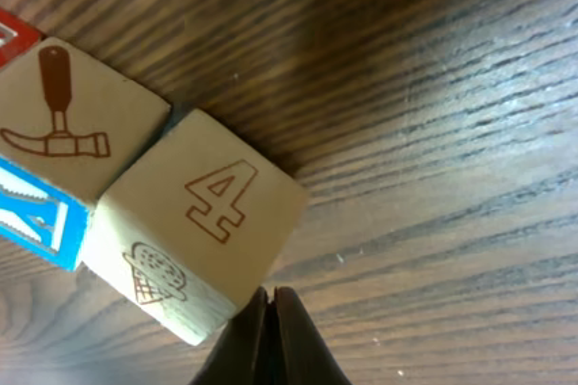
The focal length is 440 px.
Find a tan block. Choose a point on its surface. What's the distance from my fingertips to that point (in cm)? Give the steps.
Where the fingertips would meet: pixel (266, 310), depth: about 9.5 cm
Tan block: pixel (200, 210), depth: about 8.4 cm
Forward = object depth - fingertip depth = 8.4 - 9.5 = -1.1 cm
Right of the fingertips: about -1.3 cm
Down from the fingertips: about -2.3 cm
Straight-line distance = sqrt(forward^2 + right^2 + down^2) = sqrt((-1.1)^2 + (-1.3)^2 + (-2.3)^2) = 2.9 cm
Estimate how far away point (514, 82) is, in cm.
7.2
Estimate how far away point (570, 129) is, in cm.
7.4
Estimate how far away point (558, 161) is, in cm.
7.9
